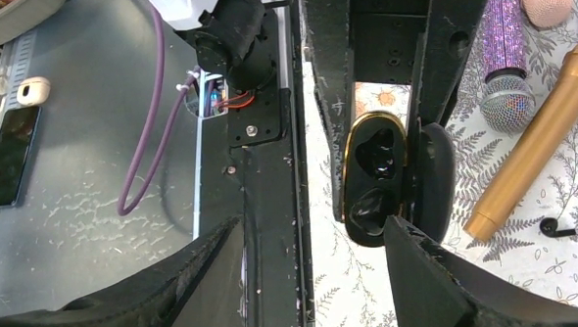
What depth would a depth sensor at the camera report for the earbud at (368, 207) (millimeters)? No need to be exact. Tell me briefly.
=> 162 millimetres or so.
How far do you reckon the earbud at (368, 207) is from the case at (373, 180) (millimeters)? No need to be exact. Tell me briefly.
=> Best guess: 11 millimetres.
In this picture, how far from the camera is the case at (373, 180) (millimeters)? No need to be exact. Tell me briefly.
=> Looks like 159 millimetres.
